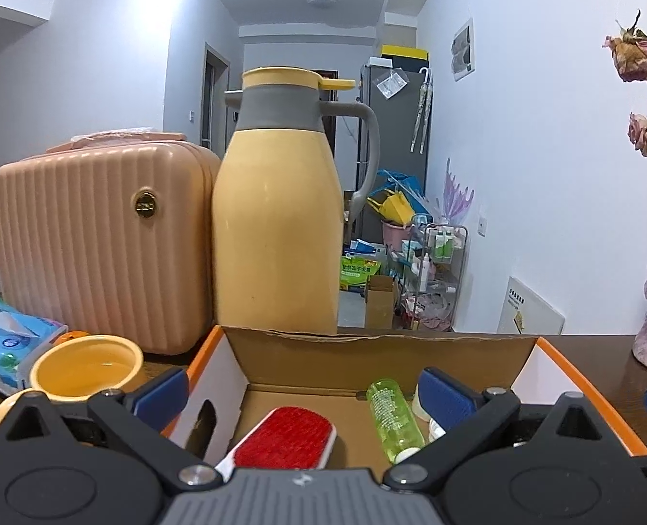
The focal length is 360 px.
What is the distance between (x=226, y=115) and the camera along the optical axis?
12.391ft

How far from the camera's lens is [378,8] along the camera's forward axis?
316.3 centimetres

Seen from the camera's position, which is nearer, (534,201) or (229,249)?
(229,249)

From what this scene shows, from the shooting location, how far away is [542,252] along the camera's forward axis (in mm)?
1141

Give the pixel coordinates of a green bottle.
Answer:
(395, 418)

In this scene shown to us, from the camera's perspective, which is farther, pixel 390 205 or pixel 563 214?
pixel 390 205

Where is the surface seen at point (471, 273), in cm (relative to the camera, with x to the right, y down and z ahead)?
(78.9, 5.2, 181.7)

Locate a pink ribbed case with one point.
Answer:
(103,245)

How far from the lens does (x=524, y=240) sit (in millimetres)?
1277

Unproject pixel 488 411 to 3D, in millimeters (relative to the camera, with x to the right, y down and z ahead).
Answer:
(44, 38, 82)

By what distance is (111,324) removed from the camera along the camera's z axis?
1.136 ft

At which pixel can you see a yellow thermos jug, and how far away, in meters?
(277,210), 0.325 meters

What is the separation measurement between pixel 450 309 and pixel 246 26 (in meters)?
4.046

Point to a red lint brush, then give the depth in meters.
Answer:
[283, 437], 0.215 meters

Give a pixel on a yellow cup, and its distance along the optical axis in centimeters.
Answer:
(86,370), 25.4 centimeters

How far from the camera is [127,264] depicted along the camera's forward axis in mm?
328

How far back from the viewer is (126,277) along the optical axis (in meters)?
0.332

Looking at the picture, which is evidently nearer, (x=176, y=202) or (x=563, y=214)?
(x=176, y=202)

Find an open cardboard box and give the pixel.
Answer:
(383, 354)

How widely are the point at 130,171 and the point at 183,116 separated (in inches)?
109.39

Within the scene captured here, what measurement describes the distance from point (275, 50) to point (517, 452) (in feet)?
16.072

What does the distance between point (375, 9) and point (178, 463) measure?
4236mm

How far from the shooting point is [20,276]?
32.7cm
